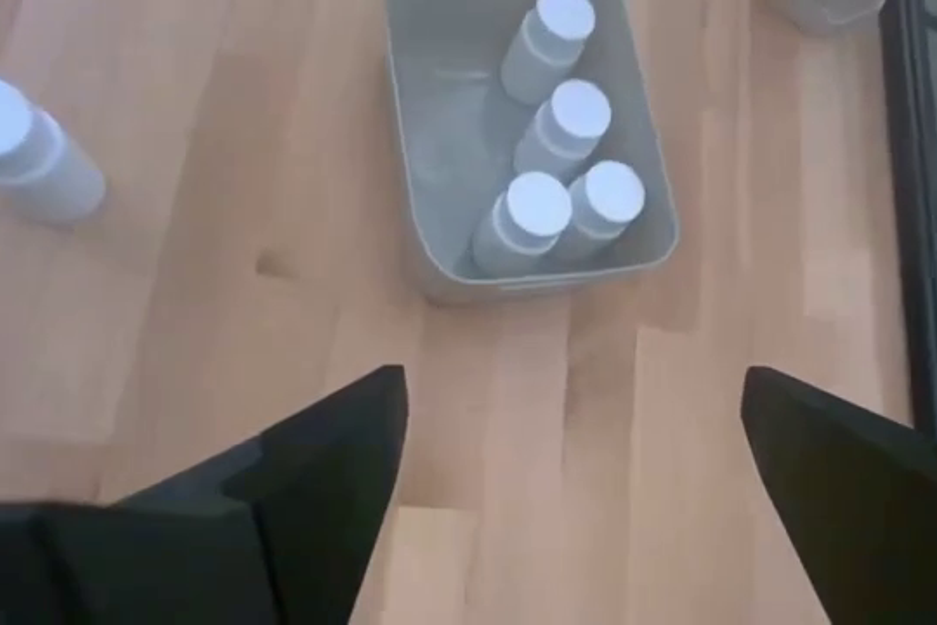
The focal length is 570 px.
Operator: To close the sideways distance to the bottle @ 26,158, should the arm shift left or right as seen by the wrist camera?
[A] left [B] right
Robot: A
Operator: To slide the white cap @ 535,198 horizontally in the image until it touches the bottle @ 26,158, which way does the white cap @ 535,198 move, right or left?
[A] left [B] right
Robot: A
